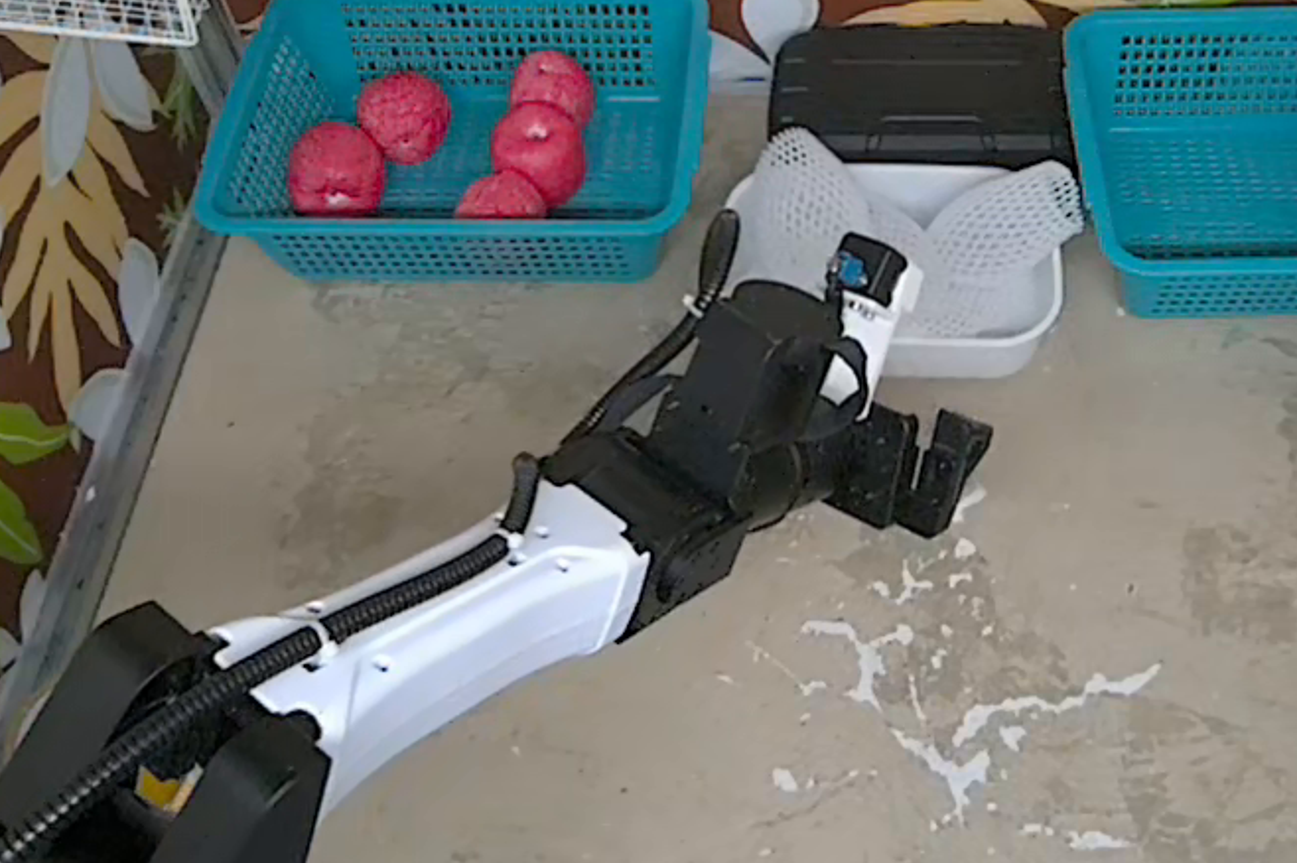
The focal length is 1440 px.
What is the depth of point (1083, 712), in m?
0.901
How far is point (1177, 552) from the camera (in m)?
0.970
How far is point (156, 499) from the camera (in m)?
1.001
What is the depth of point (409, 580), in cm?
53.6
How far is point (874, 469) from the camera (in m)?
0.763
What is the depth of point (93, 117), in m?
1.054
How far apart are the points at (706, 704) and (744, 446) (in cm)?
31.7
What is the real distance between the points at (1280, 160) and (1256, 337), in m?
0.184
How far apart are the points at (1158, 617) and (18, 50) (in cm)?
83.5
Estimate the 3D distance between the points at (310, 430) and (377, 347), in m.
0.078
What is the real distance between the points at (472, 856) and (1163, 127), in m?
0.753
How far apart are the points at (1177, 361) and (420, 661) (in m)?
0.674
